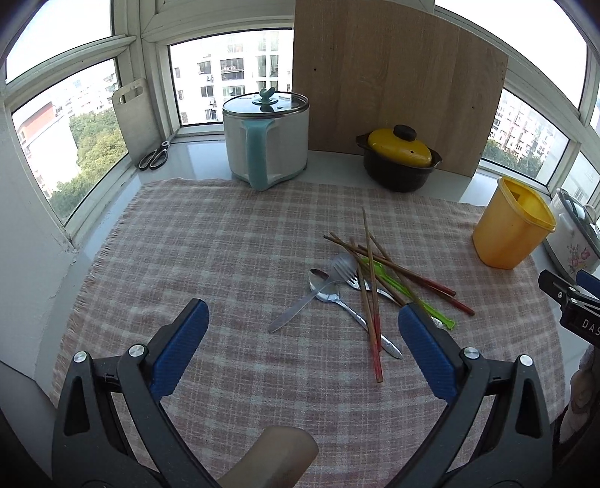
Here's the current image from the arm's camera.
**From the camera's viewpoint, is the spot at pixel x=354, y=353 closer in than the spot at pixel x=354, y=176?**
Yes

**The spot at pixel x=226, y=277: less than 200 mm from camera?**
No

**How far does the camera sit from the spot at pixel x=263, y=318? A rough figure will do.**
272 mm

**distance from camera to the spot at pixel x=313, y=113? A rough figure will do.**
485 mm

**Looking at this photo, what's the depth of the spot at pixel x=320, y=78? A rough figure will do.**
424 mm

**Is the gap between the camera and the spot at pixel x=413, y=83 smaller than 750 mm?**
Yes

**How far would I have to move to get from the spot at pixel x=226, y=277 to the spot at pixel x=263, y=318 in a straight line? A rough figure will do.**
81 mm

